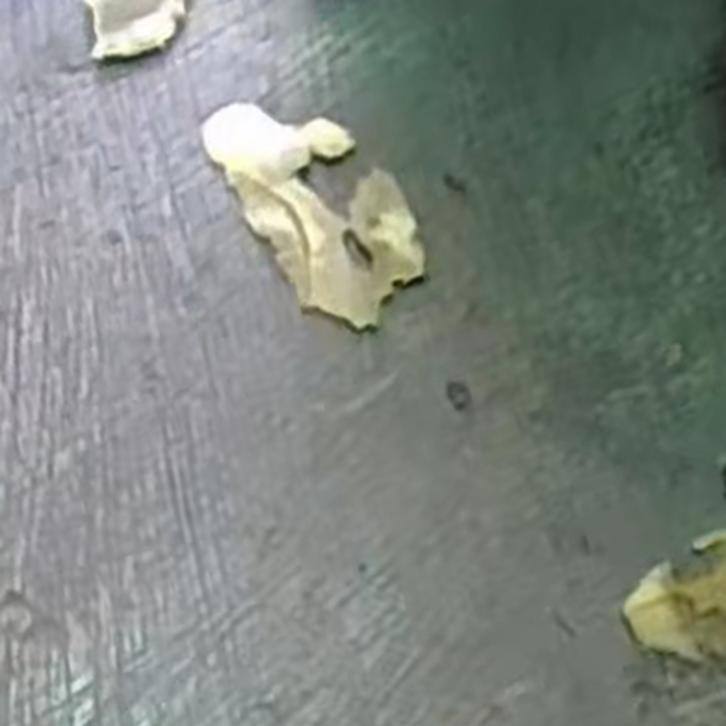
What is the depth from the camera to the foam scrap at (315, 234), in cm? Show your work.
Edge pixels: (229, 103), (378, 325)
Actual size across the line of sight: about 11.5 cm
Size in the image = sqrt((378 - 229)^2 + (325 - 103)^2) = 267 px
Focal length: about 1430 px
Distance = focal length * actual size / size in the image = 1430 * 11.5 / 267 = 61.6 cm
